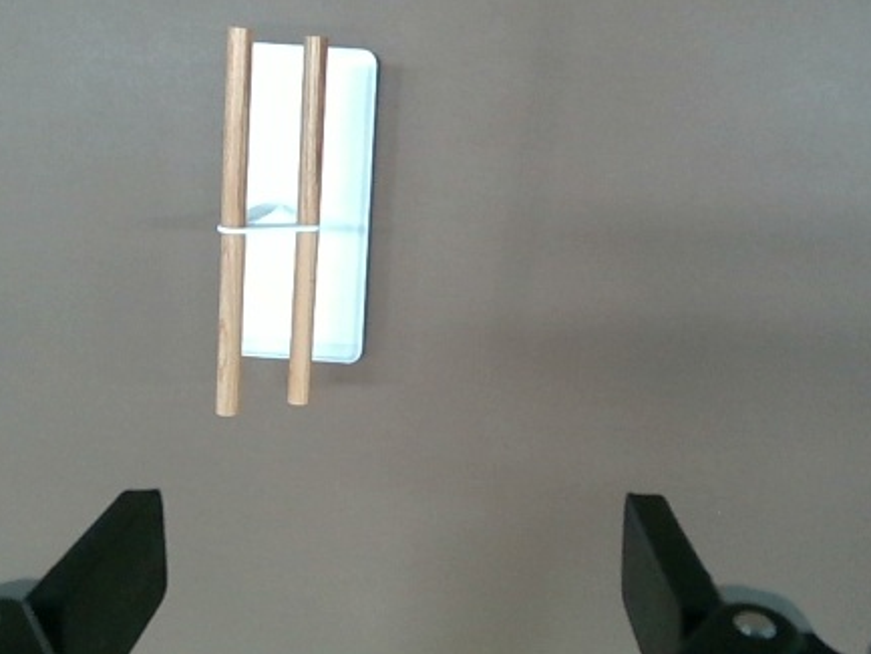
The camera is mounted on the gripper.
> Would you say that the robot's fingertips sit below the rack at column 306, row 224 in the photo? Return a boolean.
True.
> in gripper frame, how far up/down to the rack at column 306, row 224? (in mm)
46 mm up.
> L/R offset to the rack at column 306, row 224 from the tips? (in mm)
79 mm to the left.
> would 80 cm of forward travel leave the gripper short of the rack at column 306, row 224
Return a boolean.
False
